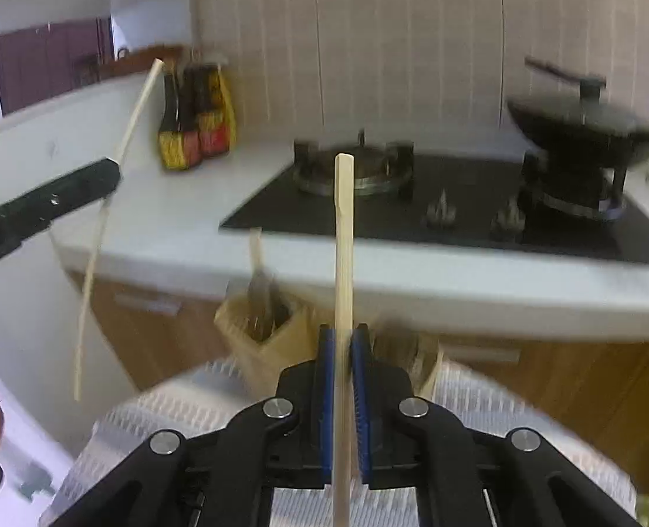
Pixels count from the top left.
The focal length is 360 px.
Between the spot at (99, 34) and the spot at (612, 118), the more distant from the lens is the spot at (99, 34).
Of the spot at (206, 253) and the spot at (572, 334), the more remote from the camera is the spot at (206, 253).
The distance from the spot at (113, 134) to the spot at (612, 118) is 93.4 centimetres.
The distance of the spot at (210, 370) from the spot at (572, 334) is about 44.5 centimetres.
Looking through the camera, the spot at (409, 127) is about 83.5 centimetres away.
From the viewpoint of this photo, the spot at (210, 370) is 44.0 centimetres away.
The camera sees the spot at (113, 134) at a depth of 65.0 centimetres.
